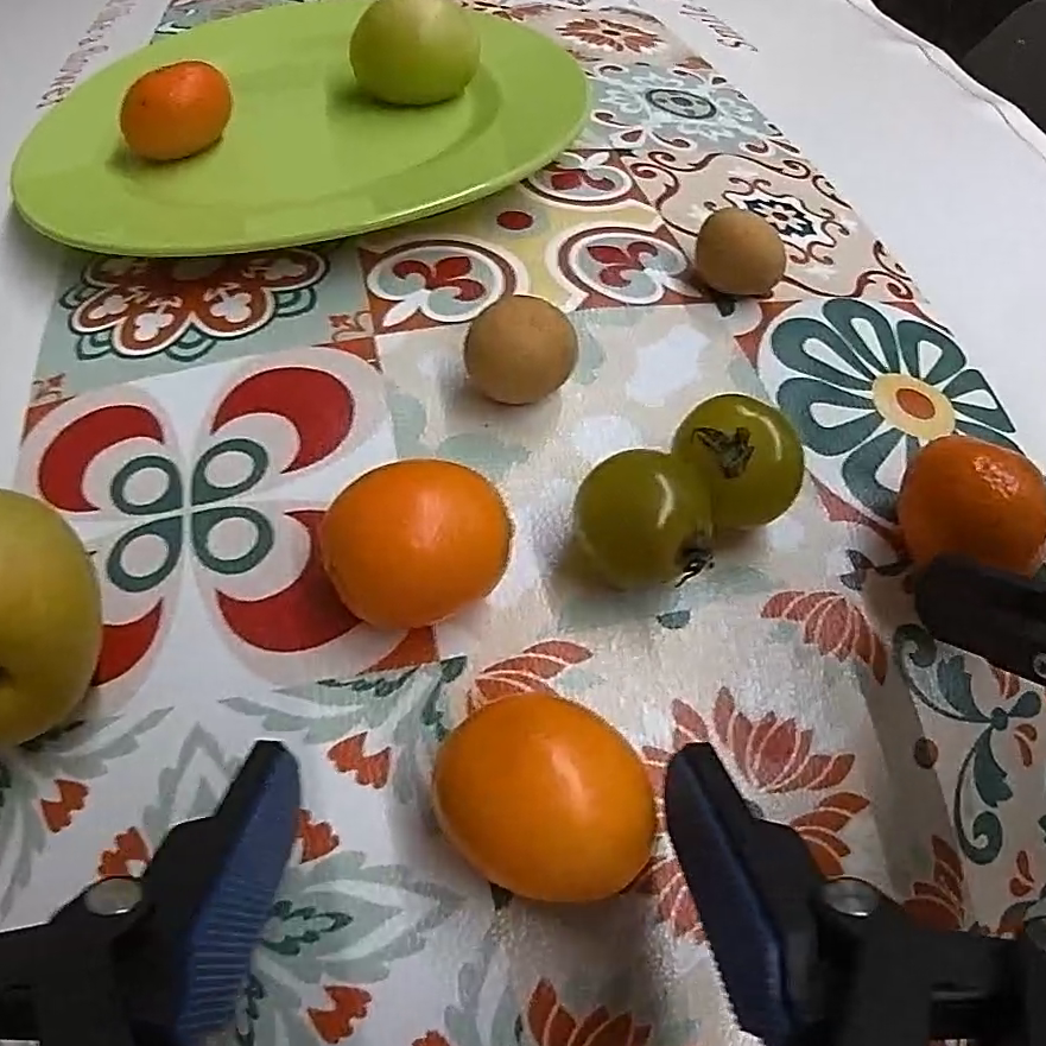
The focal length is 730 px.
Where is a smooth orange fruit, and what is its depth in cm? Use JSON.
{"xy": [546, 796], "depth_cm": 10.4}
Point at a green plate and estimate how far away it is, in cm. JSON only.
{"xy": [302, 178], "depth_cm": 21.3}
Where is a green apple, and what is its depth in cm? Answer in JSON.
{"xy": [414, 46], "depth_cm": 21.3}
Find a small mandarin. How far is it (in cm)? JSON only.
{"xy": [176, 108], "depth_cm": 19.9}
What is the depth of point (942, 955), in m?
0.064
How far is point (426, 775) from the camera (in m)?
0.132
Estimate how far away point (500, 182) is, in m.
0.190
